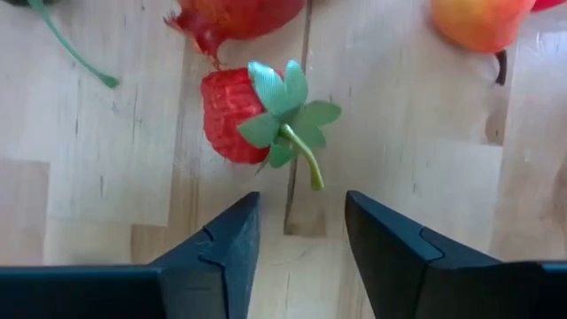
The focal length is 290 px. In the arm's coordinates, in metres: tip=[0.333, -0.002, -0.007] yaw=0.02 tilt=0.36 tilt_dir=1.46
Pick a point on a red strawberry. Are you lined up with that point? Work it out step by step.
Red strawberry: at (233, 105)
Going straight down, the gripper lands at: (308, 206)
Error right in the image: about -0.025 m
Error up in the image: about 0.034 m
Image right, in the arm's axes = (cos(yaw), sin(yaw)) = (cos(0.02), sin(0.02)) = (1.000, 0.020)
Image up, in the arm's axes = (-sin(yaw), cos(yaw)) = (-0.020, 1.000)
Move = error right * image right + error up * image up = -0.025 * (1.000, 0.020) + 0.034 * (-0.020, 1.000) = (-0.026, 0.034) m
Target = tip + move = (0.333, -0.002) + (-0.026, 0.034) = (0.307, 0.032) m
Length of the move = sqrt((-0.026)^2 + 0.034^2) = 0.043 m
Lined up (within 0.02 m)? 0.043 >= 0.02, so no
